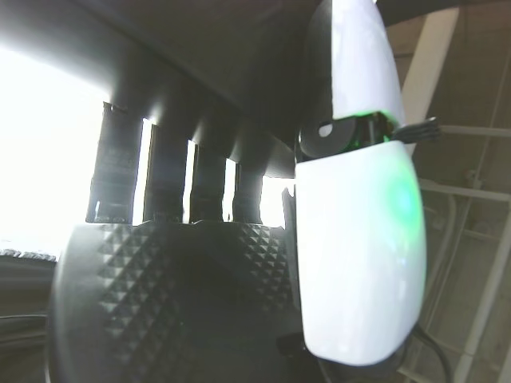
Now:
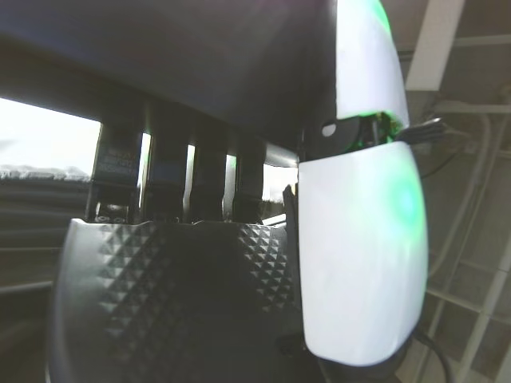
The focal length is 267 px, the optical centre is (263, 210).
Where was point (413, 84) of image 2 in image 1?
hidden
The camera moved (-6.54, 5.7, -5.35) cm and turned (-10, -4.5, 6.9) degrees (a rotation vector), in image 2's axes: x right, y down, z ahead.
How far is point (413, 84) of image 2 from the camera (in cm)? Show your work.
Match in image 1: hidden, so can't triangulate
Depth ≈ 151.4 cm
